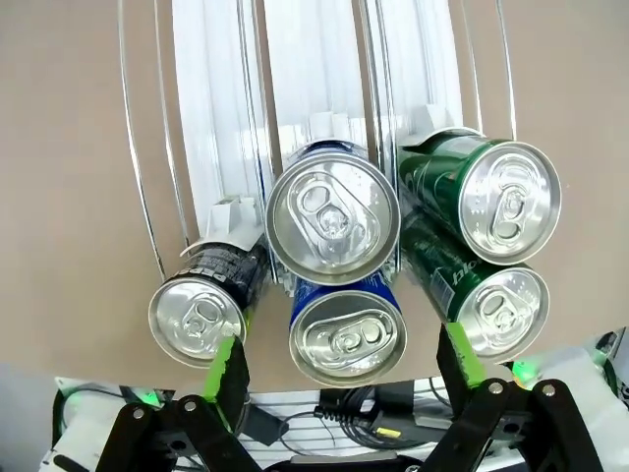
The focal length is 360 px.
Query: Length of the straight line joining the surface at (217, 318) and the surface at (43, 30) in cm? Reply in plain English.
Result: Straight-line distance, the surface at (217, 318) to the surface at (43, 30): 32.3 cm.
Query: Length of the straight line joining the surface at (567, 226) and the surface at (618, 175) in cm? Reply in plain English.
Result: Straight-line distance, the surface at (567, 226) to the surface at (618, 175): 8.6 cm.
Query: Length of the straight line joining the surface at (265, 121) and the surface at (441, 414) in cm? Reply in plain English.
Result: Straight-line distance, the surface at (265, 121) to the surface at (441, 414): 51.1 cm.
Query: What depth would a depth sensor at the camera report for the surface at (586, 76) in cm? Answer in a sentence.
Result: Along the camera's viewing axis, the surface at (586, 76) is 23.2 cm out.
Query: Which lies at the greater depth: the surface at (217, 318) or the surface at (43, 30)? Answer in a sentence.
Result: Given the surface at (217, 318) and the surface at (43, 30), the farther one from the lens is the surface at (43, 30).
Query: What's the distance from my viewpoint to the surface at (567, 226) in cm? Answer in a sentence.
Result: Relative to the camera, the surface at (567, 226) sits at a depth of 27.6 cm.
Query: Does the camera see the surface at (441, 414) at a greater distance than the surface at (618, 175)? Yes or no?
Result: yes
